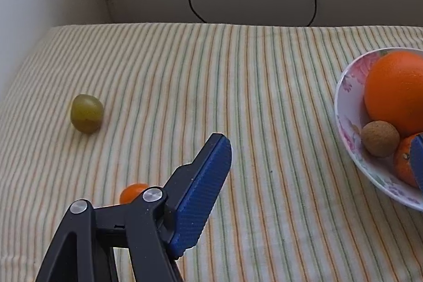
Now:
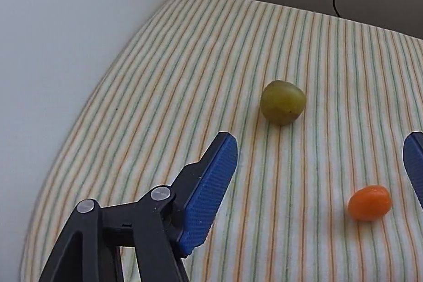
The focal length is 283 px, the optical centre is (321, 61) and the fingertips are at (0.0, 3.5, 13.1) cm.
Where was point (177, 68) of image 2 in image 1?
[32, 98]
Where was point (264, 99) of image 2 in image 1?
[72, 113]
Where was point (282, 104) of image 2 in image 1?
[78, 115]
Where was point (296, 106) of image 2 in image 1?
[91, 115]
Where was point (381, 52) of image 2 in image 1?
[195, 49]
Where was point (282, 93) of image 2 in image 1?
[78, 105]
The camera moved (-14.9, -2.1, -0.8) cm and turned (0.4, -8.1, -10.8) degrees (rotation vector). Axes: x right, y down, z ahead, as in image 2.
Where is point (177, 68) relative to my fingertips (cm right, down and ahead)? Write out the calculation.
Same point in image 1: (32, 98)
Lens distortion: too large to triangulate
Depth ≈ 22.2 cm
Right of the camera ≈ -12.4 cm
Down from the camera ≈ 0.6 cm
From the fingertips = (right, down, depth) − fingertips = (-12.4, 0.6, 22.2) − (0.0, 3.5, 13.1) = (-12.4, -2.9, 9.1) cm
Is that point where the fingertips would close? no
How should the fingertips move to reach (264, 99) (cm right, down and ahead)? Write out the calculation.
Same point in image 1: (72, 113)
Lens distortion: too large to triangulate
Depth ≈ 19.8 cm
Right of the camera = (x − centre x) × depth / focal length = (264 − 321) × 19.8 / 283 = -4.0 cm
Down from the camera = (y − centre y) × depth / focal length = (99 − 61) × 19.8 / 283 = 2.7 cm
From the fingertips = (right, down, depth) − fingertips = (-4.0, 2.7, 19.8) − (0.0, 3.5, 13.1) = (-4.0, -0.8, 6.7) cm
Is that point where the fingertips would close? no
